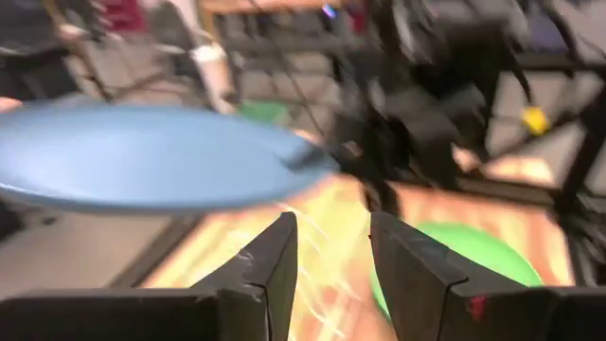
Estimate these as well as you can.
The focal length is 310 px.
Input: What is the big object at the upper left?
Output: A light blue plate
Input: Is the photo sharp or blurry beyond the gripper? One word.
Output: Blurry
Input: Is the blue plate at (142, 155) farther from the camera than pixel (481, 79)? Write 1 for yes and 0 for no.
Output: 0
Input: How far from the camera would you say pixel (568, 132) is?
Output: 53.7 cm
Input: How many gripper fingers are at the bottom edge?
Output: Two
